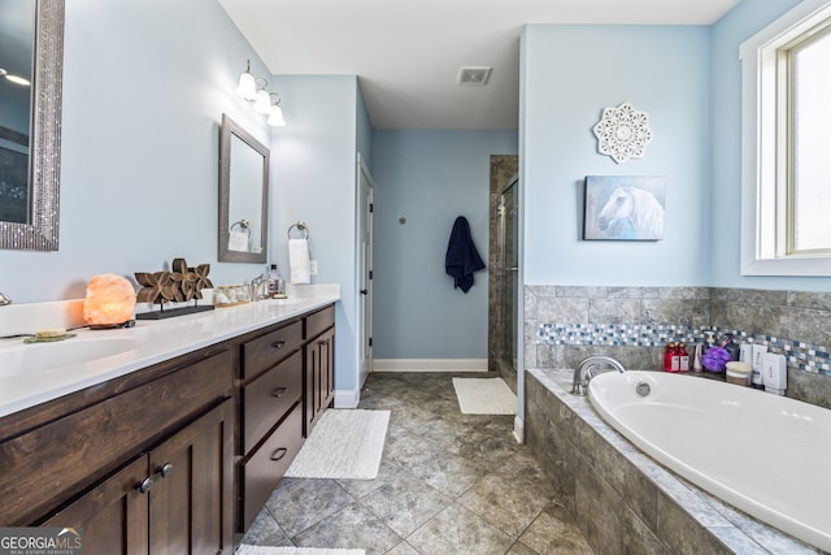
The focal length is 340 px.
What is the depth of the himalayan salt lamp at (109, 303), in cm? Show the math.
Edges: (83, 300), (136, 300)
Actual span ≈ 17.5 cm
Apparent span = 136 - 83 = 53 px
Depth = focal length · actual span / apparent span = 340 · 17.5 / 53 = 112.3 cm
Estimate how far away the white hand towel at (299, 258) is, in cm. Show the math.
Edges: (297, 238), (300, 284)
Actual span ≈ 33.5 cm
Apparent span = √((300 - 297)² + (284 - 238)²) = 46 px
Depth = focal length · actual span / apparent span = 340 · 33.5 / 46 = 247.6 cm
